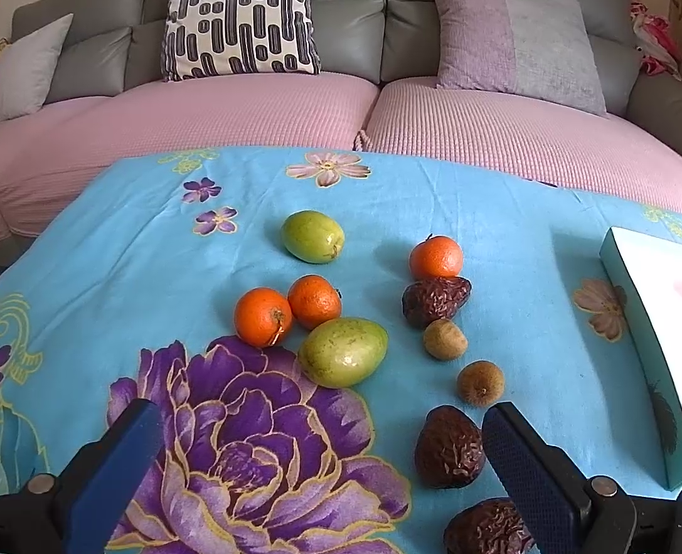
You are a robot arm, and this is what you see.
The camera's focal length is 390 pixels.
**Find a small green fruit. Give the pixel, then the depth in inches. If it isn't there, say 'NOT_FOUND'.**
(x=313, y=236), 10.9 inches

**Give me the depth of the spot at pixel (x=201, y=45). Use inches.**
28.4

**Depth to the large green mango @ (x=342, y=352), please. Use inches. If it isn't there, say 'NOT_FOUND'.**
7.6

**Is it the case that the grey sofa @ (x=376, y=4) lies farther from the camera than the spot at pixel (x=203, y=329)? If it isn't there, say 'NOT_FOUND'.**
Yes.

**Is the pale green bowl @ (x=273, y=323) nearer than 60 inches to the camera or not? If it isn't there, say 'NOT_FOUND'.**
NOT_FOUND

